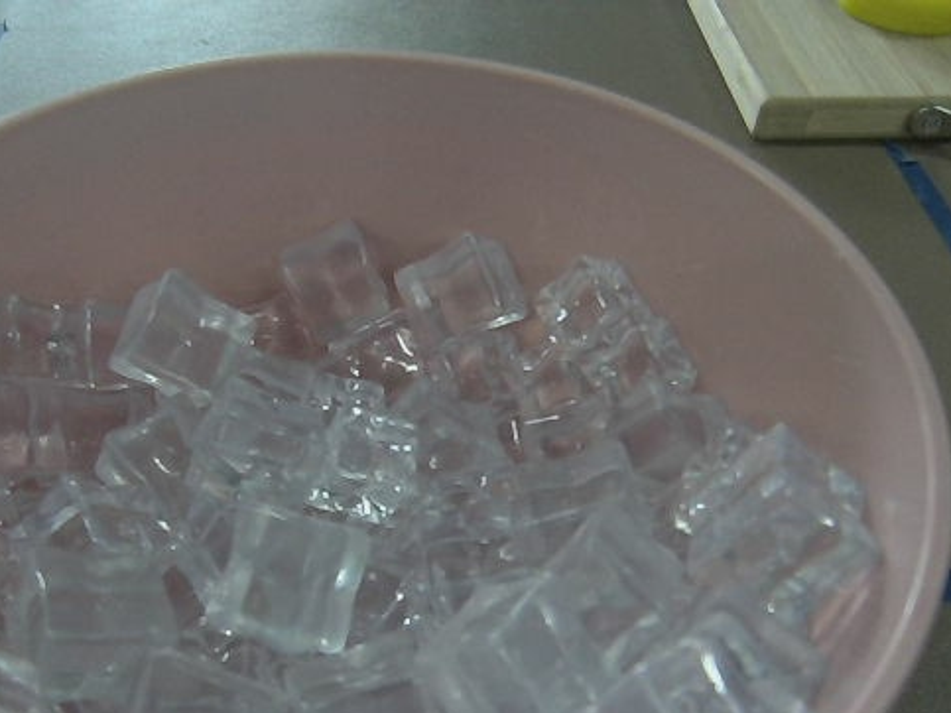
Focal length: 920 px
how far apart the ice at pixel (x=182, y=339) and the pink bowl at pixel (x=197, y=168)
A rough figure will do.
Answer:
distance from the ice at pixel (x=182, y=339) to the pink bowl at pixel (x=197, y=168) is roughly 4 centimeters
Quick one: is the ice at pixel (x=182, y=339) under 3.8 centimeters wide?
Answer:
Yes
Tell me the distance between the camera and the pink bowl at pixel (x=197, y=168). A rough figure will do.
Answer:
The distance from the camera to the pink bowl at pixel (x=197, y=168) is 22 centimeters.
